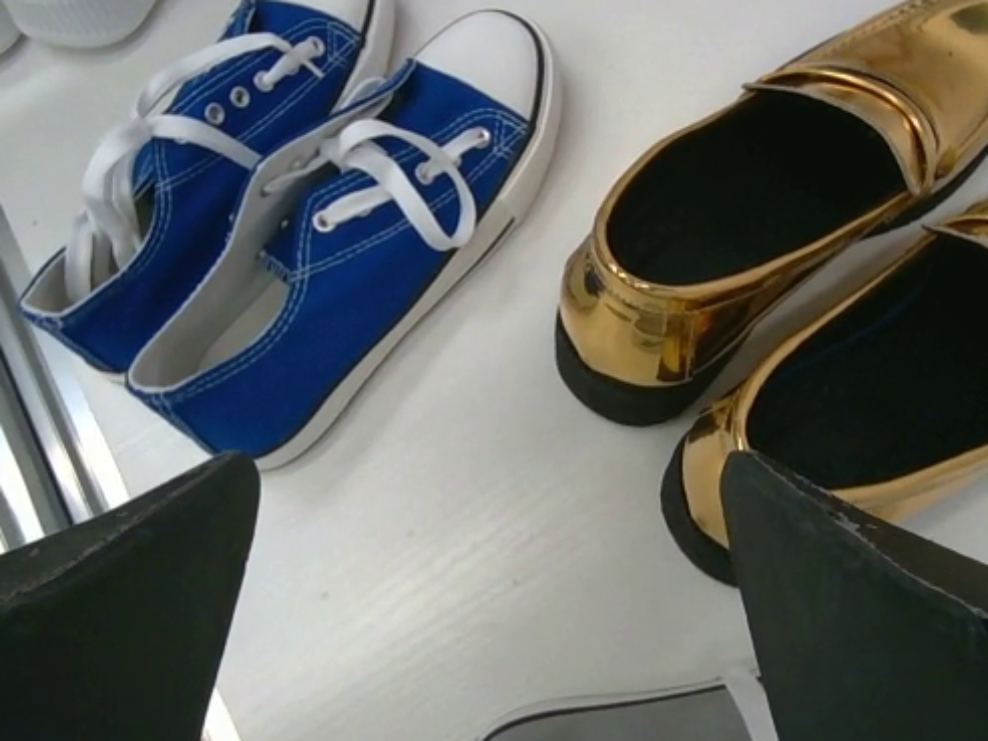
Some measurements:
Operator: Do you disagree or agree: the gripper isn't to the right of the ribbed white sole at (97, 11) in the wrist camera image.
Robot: disagree
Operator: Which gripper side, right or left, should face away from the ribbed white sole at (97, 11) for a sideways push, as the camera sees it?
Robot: right
